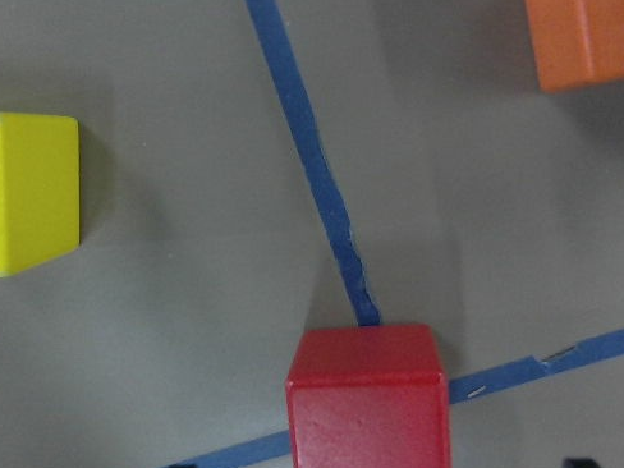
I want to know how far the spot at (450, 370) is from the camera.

I'd estimate 22.4 cm.

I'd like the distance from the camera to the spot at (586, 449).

22.3 cm from the camera.

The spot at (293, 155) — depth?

Roughly 21.7 cm.

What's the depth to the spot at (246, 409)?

Maybe 23.6 cm.

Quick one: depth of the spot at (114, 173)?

About 22.5 cm from the camera.

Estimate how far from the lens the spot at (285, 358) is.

I'd estimate 23.0 cm.

